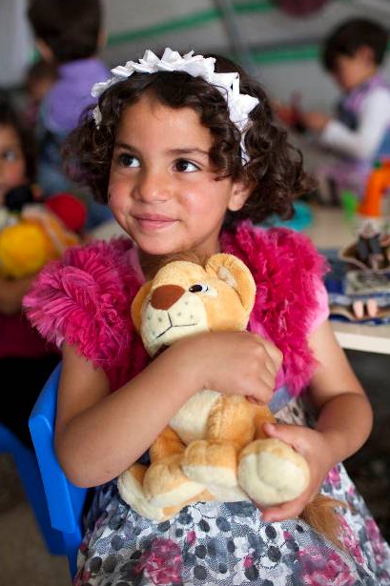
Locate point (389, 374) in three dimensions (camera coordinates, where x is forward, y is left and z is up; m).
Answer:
(1.66, -0.53, -0.22)

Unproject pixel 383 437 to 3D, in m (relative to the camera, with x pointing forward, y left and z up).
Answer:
(1.43, -0.44, -0.34)

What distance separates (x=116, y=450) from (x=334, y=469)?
14.9 inches

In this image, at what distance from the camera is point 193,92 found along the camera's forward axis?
757 mm

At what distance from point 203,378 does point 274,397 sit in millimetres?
238

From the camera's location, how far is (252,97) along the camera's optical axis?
0.82 meters

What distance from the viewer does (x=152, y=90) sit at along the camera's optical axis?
0.76 metres

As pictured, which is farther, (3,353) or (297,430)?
(3,353)

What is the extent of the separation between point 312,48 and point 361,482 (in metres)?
2.34

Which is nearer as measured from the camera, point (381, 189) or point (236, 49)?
point (381, 189)

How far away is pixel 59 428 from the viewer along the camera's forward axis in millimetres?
718

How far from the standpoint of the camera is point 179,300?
0.64 m

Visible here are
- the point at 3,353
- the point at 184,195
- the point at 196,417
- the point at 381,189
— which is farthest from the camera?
the point at 381,189

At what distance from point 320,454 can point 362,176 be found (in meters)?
1.20

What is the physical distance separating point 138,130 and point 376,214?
2.77 feet

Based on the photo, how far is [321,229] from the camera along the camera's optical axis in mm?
1357

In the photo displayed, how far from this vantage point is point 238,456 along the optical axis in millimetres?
579

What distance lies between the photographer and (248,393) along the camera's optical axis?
650mm

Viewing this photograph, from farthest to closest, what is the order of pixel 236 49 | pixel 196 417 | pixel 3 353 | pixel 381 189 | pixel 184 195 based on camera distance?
pixel 236 49, pixel 381 189, pixel 3 353, pixel 184 195, pixel 196 417

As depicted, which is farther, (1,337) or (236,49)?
(236,49)

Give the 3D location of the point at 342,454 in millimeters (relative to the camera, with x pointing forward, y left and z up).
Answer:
(753, -181, -199)

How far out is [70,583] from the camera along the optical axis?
115 cm

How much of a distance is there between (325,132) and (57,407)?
1531mm
